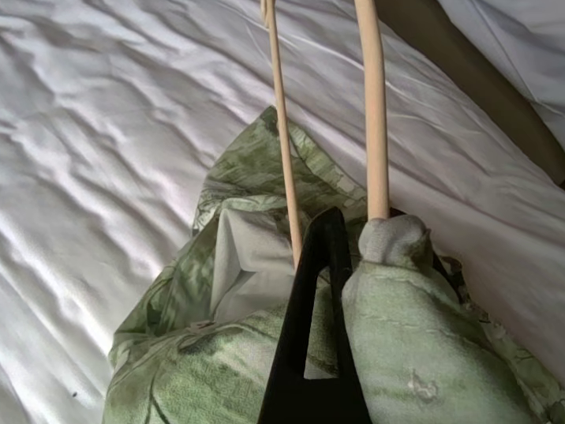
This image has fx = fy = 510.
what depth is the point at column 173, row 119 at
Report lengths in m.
0.530

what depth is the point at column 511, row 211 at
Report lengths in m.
0.553

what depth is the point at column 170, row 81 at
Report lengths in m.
0.556

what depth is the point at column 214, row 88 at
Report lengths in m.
0.562

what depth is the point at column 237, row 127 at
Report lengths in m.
0.540

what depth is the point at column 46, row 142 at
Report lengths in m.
0.491

